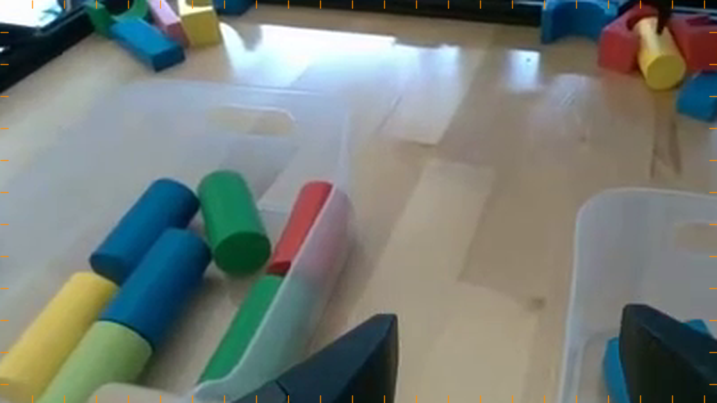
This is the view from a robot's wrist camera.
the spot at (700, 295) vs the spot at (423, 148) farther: the spot at (423, 148)
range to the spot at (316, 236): 29 cm
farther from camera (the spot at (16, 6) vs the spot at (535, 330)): the spot at (16, 6)
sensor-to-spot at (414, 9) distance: 55 cm
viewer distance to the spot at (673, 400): 8 cm
